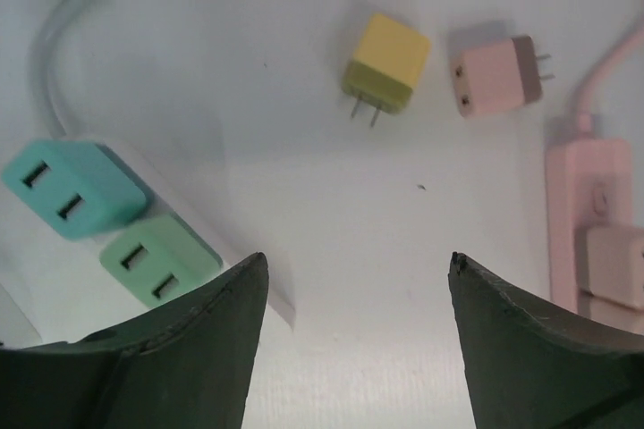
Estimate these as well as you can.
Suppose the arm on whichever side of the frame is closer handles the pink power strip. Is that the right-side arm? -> yes
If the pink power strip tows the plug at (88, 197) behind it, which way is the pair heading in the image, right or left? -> right
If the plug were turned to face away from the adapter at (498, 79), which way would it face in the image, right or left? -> left
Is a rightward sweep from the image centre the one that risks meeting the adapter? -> yes
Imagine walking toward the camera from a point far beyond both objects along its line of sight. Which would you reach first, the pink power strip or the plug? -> the pink power strip
